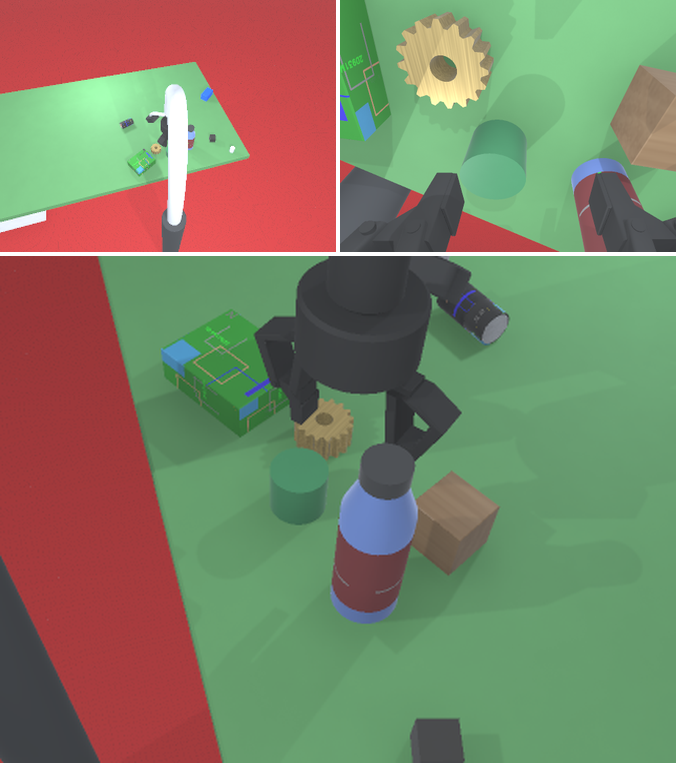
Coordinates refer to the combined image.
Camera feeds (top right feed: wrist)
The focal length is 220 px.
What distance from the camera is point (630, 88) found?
135 millimetres

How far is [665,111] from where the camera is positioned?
0.325 feet

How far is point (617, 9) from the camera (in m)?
0.12

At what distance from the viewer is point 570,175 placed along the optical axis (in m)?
0.18

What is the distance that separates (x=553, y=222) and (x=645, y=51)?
0.582 ft

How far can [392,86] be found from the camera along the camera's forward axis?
15.4cm

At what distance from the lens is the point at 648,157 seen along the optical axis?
0.374 feet

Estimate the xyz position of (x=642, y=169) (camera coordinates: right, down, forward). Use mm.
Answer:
(114, 37, 174)

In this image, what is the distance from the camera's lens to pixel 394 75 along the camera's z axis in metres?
0.15

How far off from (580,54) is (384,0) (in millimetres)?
108

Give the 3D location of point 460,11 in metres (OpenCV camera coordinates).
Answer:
(-0.024, -0.059, 0.126)

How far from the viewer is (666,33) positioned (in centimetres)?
12.0

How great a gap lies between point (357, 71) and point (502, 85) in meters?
0.08
